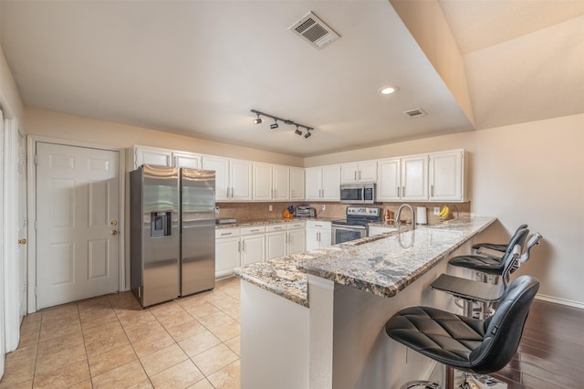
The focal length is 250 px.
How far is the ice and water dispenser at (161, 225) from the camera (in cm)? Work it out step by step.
Endpoints: (161, 211), (161, 236)
Physical span: about 33.2 cm
Apparent span = 236 - 211 = 25 px
Depth = focal length * physical span / apparent span = 250 * 33.2 / 25 = 332.0 cm
